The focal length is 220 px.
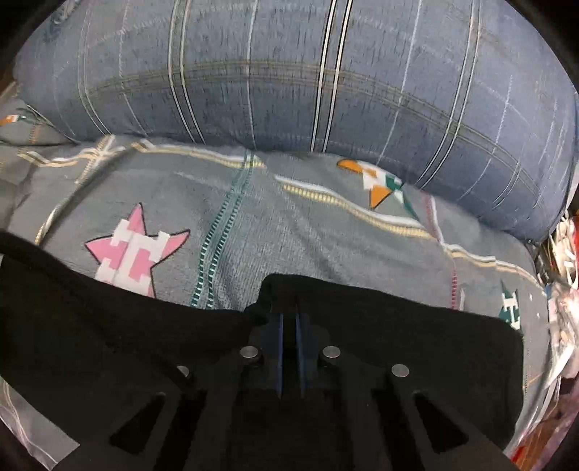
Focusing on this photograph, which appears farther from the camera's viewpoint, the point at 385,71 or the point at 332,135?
the point at 332,135

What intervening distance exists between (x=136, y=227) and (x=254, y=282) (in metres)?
0.112

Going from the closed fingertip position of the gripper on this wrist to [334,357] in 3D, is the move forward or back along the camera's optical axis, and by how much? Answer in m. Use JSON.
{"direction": "back", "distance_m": 0.056}

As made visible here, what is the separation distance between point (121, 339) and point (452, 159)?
371 mm

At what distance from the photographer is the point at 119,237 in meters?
0.151

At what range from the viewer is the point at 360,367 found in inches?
2.62

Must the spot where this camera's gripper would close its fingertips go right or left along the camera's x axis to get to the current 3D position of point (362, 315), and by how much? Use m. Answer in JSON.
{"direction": "right", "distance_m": 0.047}

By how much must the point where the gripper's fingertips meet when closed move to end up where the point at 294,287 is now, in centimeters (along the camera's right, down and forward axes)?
(0.4, -1.2, 1.2)

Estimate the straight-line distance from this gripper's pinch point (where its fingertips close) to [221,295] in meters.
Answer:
0.050

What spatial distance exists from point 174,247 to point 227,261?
44 millimetres

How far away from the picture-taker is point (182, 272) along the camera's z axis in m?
0.150

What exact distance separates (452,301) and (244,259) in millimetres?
196

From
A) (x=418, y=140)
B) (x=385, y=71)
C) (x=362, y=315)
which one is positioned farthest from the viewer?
(x=418, y=140)

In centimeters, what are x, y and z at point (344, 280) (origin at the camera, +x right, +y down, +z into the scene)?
(4.5, 2.4, 16.7)

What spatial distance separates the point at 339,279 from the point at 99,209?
23.3 centimetres

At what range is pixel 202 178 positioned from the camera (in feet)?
0.640

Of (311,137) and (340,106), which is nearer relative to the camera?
(340,106)

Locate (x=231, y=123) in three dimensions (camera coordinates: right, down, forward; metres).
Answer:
(-0.061, -0.140, 0.215)

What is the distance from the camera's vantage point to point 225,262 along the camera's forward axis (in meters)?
0.159

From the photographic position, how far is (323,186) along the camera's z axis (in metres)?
0.212

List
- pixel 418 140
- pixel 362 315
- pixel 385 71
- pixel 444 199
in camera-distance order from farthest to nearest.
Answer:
pixel 444 199, pixel 418 140, pixel 385 71, pixel 362 315

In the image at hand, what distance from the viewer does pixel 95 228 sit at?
5.90 inches

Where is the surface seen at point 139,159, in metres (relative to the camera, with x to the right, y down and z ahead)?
(-0.170, -0.103, 0.202)

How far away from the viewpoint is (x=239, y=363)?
0.226 feet

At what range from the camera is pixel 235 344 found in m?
0.115

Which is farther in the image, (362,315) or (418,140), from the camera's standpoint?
(418,140)

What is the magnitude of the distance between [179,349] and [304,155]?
0.737 ft
